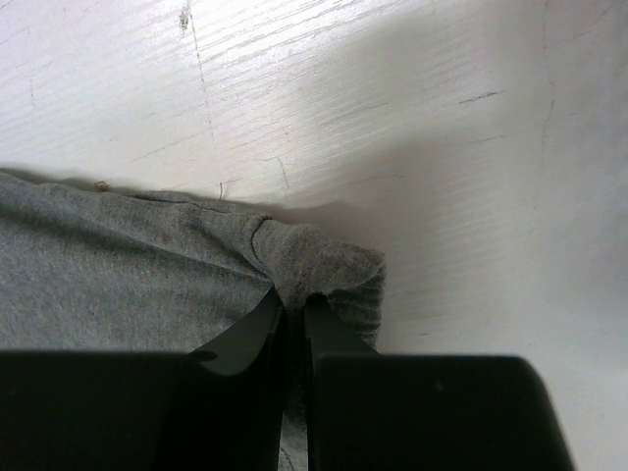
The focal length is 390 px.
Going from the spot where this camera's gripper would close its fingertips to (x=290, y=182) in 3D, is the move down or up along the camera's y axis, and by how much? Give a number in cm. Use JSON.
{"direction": "up", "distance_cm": 3.7}

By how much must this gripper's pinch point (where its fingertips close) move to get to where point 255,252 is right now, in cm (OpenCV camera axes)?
(-1.5, -1.2, -0.7)

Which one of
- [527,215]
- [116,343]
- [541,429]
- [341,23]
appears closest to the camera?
[541,429]

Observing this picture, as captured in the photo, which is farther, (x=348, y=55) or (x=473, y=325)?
(x=473, y=325)

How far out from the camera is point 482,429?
0.097 feet

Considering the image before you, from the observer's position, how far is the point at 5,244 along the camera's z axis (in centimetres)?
16.0

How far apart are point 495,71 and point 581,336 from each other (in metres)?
0.111

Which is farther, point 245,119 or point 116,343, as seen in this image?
point 116,343

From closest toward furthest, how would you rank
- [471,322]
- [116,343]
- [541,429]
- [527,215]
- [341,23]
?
[541,429], [341,23], [527,215], [471,322], [116,343]

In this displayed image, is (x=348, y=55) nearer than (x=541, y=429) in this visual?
No

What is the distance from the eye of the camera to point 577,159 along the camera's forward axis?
119 millimetres

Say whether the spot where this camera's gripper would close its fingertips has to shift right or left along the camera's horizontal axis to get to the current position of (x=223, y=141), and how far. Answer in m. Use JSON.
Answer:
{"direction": "left", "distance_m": 0.025}

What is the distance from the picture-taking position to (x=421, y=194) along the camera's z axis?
13.1 centimetres

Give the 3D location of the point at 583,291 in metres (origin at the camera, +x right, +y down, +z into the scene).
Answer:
(0.100, 0.019, 0.142)

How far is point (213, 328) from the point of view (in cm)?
16.6

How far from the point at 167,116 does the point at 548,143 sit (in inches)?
4.85

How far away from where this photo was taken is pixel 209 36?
115 mm

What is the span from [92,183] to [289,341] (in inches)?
3.81

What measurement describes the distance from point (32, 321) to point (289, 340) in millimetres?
139

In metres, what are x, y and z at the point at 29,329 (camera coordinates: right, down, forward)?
(-0.139, 0.043, 0.185)

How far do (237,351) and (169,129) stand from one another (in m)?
0.088

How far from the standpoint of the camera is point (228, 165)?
13.5 cm

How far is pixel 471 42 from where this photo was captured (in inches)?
4.22

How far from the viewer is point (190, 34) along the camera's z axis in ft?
0.380

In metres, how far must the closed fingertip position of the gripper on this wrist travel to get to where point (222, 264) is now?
0.031

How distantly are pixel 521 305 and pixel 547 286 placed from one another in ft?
0.039

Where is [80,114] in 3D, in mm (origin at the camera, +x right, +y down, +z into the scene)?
(-82, -44, 133)
